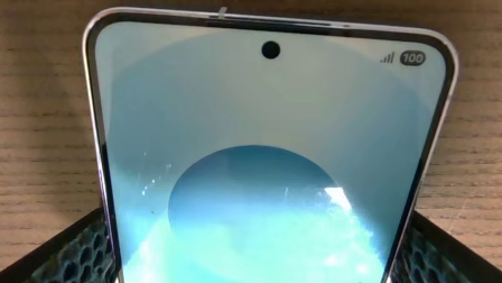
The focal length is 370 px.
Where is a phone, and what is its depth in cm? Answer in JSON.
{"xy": [268, 115], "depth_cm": 7.0}
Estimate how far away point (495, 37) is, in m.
0.07
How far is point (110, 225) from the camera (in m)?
0.09
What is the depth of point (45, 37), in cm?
7.2
